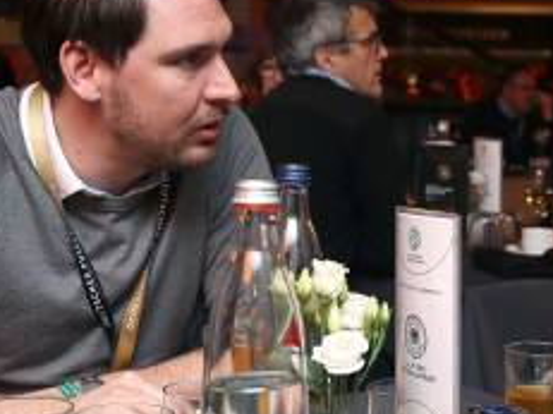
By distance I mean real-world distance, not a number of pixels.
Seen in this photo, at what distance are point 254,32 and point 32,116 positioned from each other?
12.4 m

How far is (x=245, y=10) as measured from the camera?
44.9 feet

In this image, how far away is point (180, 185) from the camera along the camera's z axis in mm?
1729

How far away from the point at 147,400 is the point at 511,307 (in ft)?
4.89

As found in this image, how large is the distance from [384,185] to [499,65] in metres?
14.4

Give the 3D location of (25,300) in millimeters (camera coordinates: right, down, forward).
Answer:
(-343, 129, 1585)

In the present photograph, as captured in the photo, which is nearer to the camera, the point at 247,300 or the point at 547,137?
the point at 247,300

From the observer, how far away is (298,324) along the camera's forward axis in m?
0.98

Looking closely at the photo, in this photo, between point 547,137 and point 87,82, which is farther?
point 547,137

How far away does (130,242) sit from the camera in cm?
167

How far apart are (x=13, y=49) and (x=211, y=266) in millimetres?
10552

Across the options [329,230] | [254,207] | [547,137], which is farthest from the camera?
[547,137]

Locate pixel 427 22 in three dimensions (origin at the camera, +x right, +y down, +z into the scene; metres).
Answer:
(2.41, -2.96, 17.15)

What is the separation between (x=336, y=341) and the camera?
37.5 inches

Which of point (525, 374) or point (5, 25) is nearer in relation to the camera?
point (525, 374)

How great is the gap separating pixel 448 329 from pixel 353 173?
7.45 feet

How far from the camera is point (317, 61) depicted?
3.74m

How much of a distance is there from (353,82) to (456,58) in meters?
13.8

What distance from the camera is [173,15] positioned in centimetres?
160

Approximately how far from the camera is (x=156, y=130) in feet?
5.23

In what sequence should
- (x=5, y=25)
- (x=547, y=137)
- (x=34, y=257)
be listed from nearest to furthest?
(x=34, y=257) → (x=547, y=137) → (x=5, y=25)

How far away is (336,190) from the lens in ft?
10.4

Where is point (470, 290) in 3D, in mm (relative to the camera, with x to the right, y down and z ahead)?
(448, 195, 2480)
